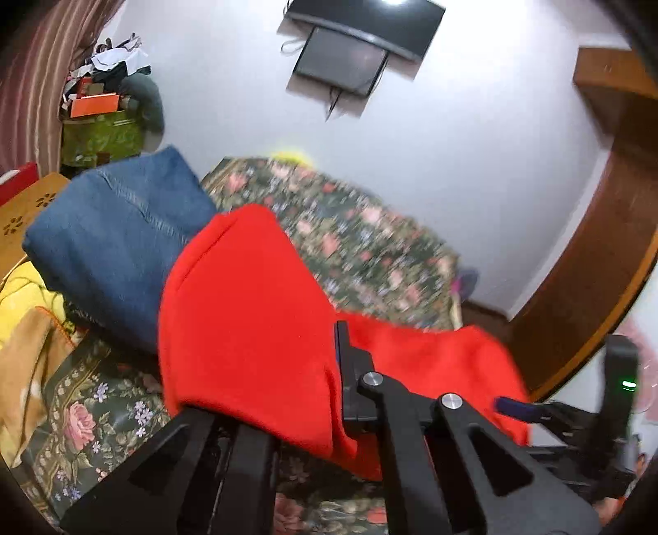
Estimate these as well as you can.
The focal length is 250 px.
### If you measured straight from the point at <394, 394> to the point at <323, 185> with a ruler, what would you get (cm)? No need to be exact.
62

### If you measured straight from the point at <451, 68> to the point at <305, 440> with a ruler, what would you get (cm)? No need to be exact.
154

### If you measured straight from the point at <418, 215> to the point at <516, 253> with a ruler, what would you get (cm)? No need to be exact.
89

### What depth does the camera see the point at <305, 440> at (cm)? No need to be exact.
6

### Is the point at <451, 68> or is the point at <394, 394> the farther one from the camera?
point at <451, 68>

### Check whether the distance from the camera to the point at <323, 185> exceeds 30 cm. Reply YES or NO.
YES

